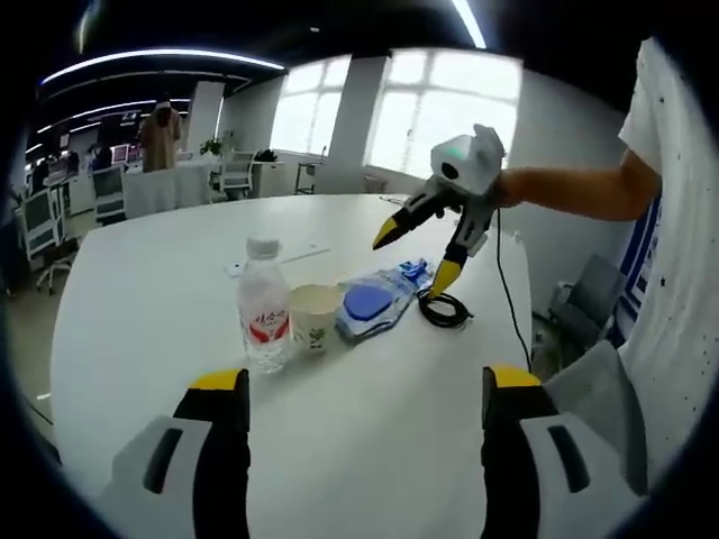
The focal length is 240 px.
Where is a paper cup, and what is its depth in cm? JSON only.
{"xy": [316, 303], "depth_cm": 29.4}
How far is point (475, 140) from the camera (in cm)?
21.1
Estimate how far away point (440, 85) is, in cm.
204.1
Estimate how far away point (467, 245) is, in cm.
25.2
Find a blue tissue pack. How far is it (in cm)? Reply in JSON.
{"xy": [378, 298], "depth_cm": 45.5}
